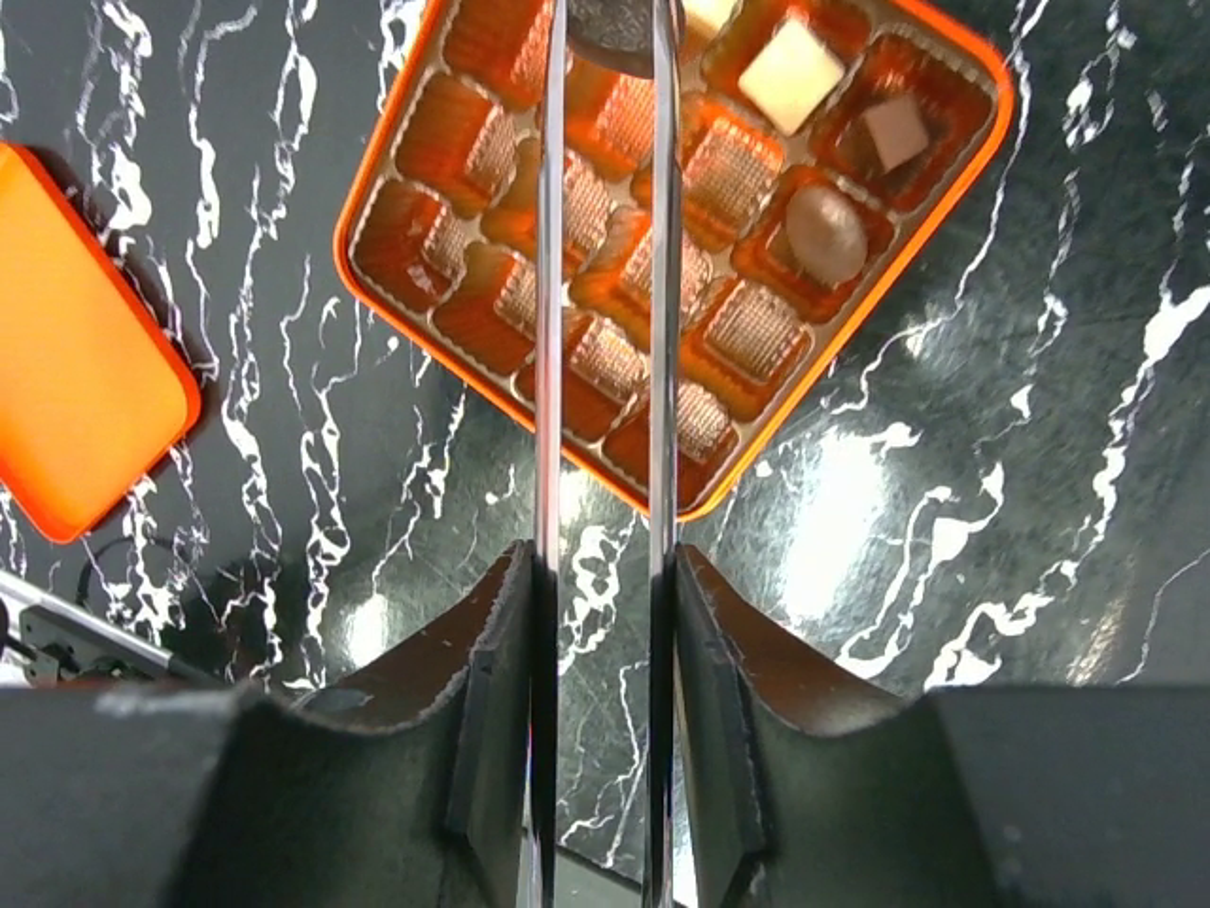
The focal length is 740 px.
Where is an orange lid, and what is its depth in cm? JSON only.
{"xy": [86, 379], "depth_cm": 43.6}
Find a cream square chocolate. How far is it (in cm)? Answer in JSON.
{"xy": [789, 72], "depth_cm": 25.3}
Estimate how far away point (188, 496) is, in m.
0.442
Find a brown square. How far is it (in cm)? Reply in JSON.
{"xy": [895, 133], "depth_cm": 23.5}
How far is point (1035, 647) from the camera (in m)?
0.304
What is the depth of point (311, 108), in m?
0.341
